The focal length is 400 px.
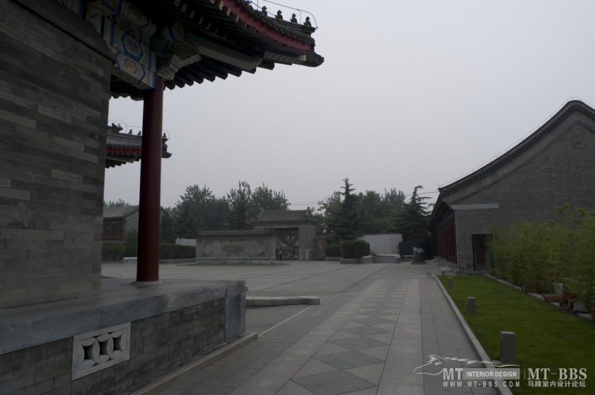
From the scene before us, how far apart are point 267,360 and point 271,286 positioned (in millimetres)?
10041

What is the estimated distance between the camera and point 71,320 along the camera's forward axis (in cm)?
341

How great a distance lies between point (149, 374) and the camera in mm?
4348

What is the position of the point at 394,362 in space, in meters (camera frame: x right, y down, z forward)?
(1.31, 2.24, 5.45)

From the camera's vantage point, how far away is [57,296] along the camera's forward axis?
4.24m

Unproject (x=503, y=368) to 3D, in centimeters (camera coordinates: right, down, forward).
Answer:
(250, 208, 488)

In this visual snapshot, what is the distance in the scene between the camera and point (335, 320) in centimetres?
843

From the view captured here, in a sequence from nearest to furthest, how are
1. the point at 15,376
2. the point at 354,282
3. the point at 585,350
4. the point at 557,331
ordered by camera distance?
the point at 15,376, the point at 585,350, the point at 557,331, the point at 354,282

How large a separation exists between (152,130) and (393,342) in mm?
5206

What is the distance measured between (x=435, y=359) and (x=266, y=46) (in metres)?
5.45

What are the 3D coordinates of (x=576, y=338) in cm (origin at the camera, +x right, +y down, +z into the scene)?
(447, 225, 641)

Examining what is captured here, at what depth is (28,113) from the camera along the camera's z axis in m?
3.99

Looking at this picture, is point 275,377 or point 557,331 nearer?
point 275,377

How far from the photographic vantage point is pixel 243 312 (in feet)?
22.3

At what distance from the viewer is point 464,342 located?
21.2ft

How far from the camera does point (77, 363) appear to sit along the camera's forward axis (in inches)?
136

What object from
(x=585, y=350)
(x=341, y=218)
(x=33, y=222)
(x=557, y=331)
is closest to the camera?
(x=33, y=222)

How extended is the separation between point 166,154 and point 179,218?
139ft

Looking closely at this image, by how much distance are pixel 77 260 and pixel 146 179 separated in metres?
2.03

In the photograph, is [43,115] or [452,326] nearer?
[43,115]

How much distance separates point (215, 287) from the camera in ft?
19.1

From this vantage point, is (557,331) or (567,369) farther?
(557,331)

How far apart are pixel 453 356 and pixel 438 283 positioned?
1031 centimetres
